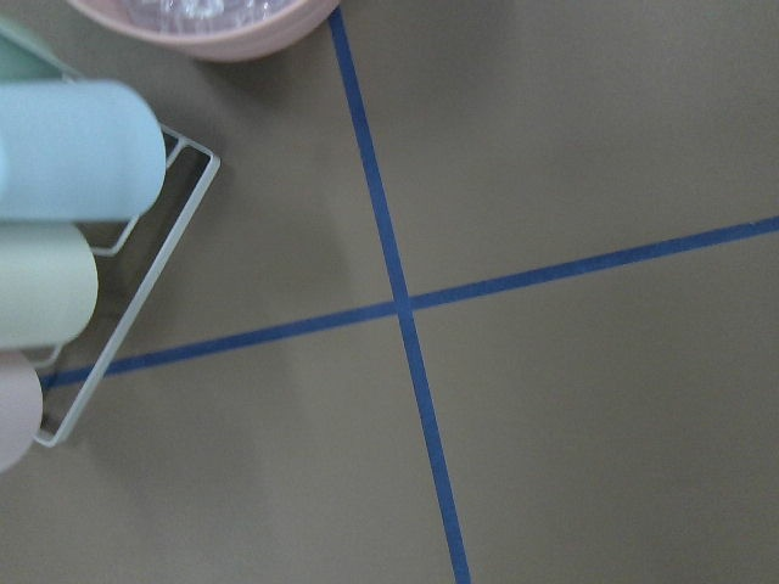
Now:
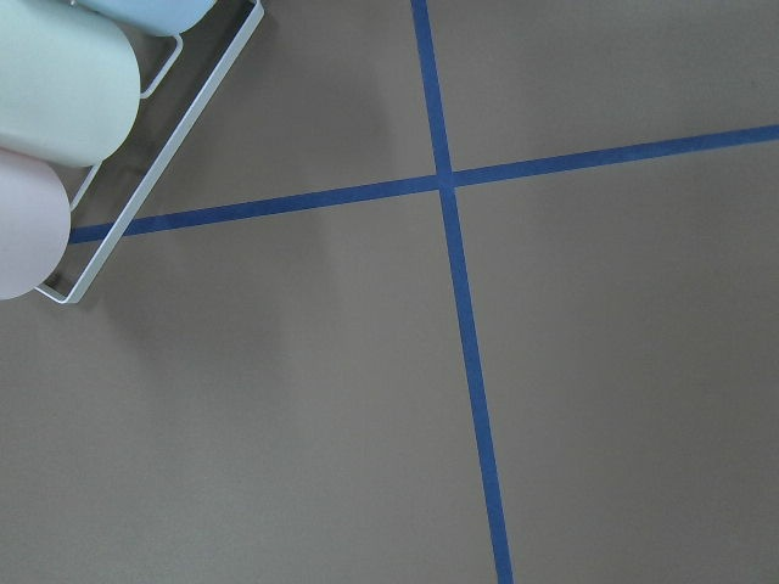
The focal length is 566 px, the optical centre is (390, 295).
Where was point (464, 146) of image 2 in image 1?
[417, 272]
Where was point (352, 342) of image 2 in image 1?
[323, 464]
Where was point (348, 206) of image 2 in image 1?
[312, 335]
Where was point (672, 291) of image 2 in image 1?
[625, 396]
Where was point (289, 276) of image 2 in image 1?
[260, 405]
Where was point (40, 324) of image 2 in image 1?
[31, 464]
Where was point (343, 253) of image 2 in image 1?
[310, 380]
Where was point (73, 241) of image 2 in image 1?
[57, 385]
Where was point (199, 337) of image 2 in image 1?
[179, 468]
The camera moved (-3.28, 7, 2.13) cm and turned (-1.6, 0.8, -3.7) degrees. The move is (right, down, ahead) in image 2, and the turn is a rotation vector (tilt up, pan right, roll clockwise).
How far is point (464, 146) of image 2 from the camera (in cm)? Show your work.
In image 1: (417, 272)
Lens distortion: small
Corrected for the turn = (417, 272) rotated by (1.6, -0.8, 3.7) degrees = (411, 258)
Parallax in y = 258 - 146 = 112 px
Pixels from centre = 258 - 295 = -37 px
Depth = (focal length * move down - pixels from centre * move ahead) / parallax = (566 * 7 - (-37) * 2.13) / 112 = (3962 - (-78.81)) / 112 = 4040.81 / 112 = 36.1 cm
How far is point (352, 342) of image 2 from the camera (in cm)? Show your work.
In image 1: (323, 464)
Lens distortion: small
Corrected for the turn = (323, 464) rotated by (1.6, -0.8, 3.7) degrees = (305, 442)
Parallax in y = 442 - 342 = 100 px
Pixels from centre = 442 - 295 = 147 px
Depth = (focal length * move down - pixels from centre * move ahead) / parallax = (566 * 7 - 147 * 2.13) / 100 = (3962 - 313.11) / 100 = 3648.89 / 100 = 36.5 cm
